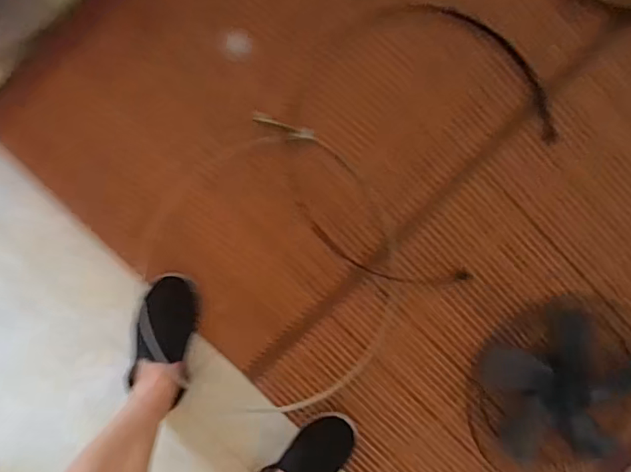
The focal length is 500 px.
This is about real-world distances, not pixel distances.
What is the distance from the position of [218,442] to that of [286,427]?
0.14 meters

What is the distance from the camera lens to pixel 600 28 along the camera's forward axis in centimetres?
78.0

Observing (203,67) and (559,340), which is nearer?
(203,67)

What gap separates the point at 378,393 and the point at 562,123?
0.54m

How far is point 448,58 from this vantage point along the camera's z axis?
0.78 meters

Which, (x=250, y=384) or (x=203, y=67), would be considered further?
(x=250, y=384)

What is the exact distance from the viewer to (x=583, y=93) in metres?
0.82

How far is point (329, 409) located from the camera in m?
0.84

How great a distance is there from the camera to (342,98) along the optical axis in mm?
765

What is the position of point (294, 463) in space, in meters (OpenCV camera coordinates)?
(-0.034, 0.377, 0.830)

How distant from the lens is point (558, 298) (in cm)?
84.5

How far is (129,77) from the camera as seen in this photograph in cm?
73.8

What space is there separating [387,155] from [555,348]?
43.5 centimetres

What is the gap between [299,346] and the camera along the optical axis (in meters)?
0.83

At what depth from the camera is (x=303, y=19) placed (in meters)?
0.74

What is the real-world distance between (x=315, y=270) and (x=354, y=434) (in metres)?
0.28

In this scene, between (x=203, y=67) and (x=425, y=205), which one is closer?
(x=203, y=67)

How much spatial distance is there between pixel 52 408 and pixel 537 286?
84.3 cm

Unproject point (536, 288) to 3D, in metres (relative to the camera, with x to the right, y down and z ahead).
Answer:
(0.370, 0.087, 0.843)

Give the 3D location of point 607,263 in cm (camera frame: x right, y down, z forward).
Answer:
(48.8, 4.6, 84.1)

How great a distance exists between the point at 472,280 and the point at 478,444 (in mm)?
274
